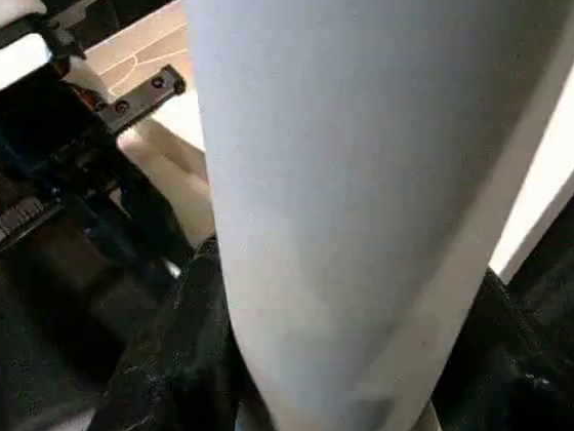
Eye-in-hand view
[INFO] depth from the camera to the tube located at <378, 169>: 4.4 centimeters
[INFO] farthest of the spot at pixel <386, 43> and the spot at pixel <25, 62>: the spot at pixel <25, 62>
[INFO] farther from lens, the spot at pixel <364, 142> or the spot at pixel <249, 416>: the spot at pixel <249, 416>
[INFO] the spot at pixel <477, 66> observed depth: 3.8 centimeters
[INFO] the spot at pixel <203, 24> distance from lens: 4.5 centimeters
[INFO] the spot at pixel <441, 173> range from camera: 4.5 centimeters
